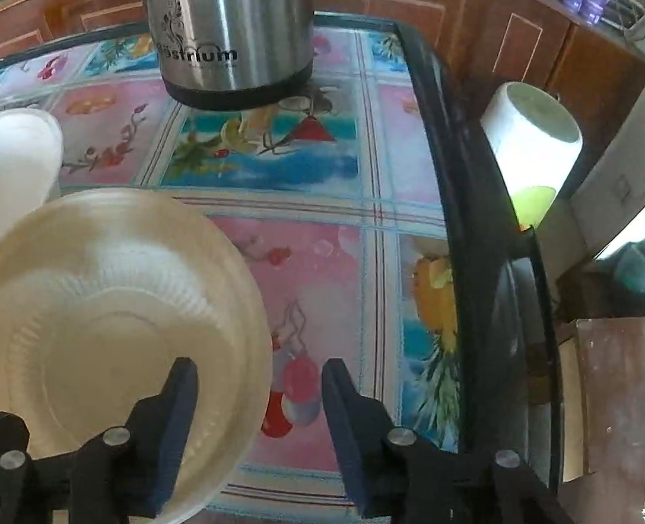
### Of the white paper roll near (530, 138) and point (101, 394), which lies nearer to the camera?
Point (101, 394).

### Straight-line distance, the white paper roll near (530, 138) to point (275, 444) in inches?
~34.4 inches.

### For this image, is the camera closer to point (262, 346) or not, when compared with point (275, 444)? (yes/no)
Yes.

